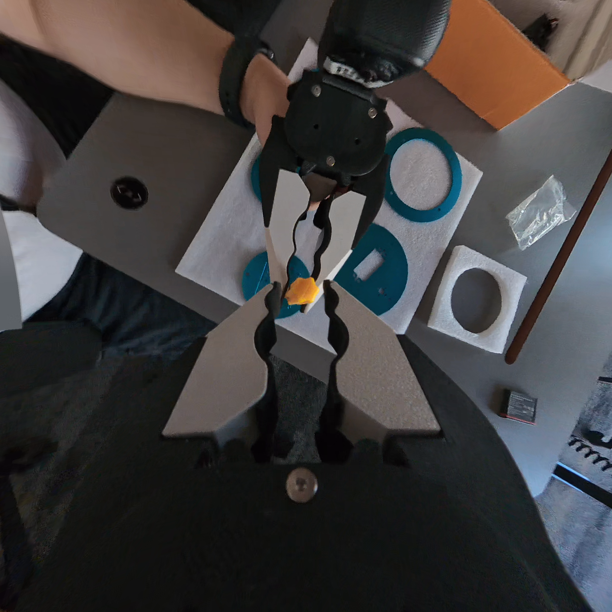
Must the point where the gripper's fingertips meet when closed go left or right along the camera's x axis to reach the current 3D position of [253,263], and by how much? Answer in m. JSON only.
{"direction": "left", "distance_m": 0.059}

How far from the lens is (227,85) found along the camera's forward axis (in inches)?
8.69

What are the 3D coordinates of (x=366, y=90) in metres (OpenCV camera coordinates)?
(0.040, -0.143, 0.171)

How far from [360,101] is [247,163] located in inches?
6.31

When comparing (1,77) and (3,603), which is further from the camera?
(3,603)

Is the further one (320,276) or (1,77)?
(1,77)

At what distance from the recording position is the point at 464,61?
11.88 inches

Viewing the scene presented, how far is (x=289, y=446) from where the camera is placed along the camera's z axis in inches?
40.52

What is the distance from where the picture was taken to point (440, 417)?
0.07m

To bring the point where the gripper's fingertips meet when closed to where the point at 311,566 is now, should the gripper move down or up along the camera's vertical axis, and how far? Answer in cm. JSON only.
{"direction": "down", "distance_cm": 5.4}

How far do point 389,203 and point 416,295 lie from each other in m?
0.12

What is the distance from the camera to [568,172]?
38.4cm

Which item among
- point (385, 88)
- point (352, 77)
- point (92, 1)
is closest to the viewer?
point (352, 77)

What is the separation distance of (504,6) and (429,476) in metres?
0.51

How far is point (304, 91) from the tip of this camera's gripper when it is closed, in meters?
0.13

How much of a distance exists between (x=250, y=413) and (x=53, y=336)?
431 mm

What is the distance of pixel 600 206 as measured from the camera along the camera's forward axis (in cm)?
39.8

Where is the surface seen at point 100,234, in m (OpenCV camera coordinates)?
(-0.214, -0.074, 0.268)

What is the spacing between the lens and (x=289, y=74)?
11.81 inches

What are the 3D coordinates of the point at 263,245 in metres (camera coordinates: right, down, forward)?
(-0.049, -0.070, 0.299)

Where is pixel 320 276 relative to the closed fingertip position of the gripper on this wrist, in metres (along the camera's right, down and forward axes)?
(0.013, -0.009, 0.046)

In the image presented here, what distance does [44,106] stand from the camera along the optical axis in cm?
34.0

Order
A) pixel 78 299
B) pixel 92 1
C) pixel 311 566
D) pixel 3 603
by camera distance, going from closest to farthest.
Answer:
pixel 311 566
pixel 92 1
pixel 78 299
pixel 3 603

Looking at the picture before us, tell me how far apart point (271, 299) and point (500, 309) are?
38.4cm

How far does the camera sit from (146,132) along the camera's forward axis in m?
0.27

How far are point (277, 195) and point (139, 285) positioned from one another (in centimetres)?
32.0
